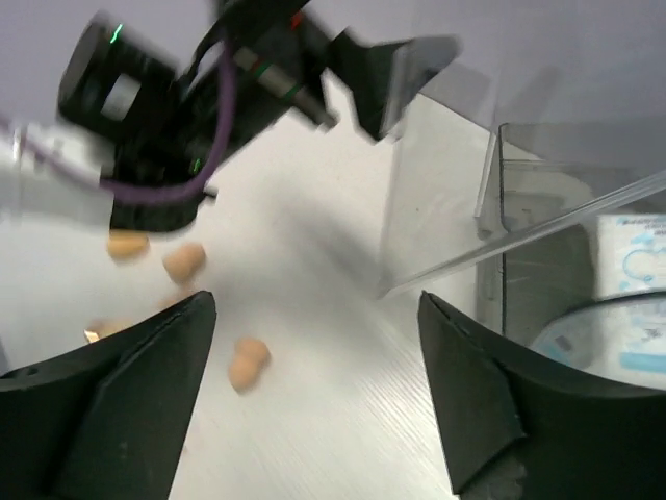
Query: Of point (62, 286) and point (402, 276), which one is farther from the camera?
Result: point (62, 286)
Query: How far from the camera would you say point (244, 463) is in cm?
Result: 41.7
Query: Is point (174, 356) at less than 9 centimetres from the camera? True or false?
Result: False
Query: Report the depth value at point (604, 268). (in cm)
Result: 28.4
Query: What depth would a depth sensor at the camera report for point (411, 161) in cm?
Result: 57.8
Query: does point (298, 155) exceed 40 centimetres in distance from the camera
True or false?
Result: True
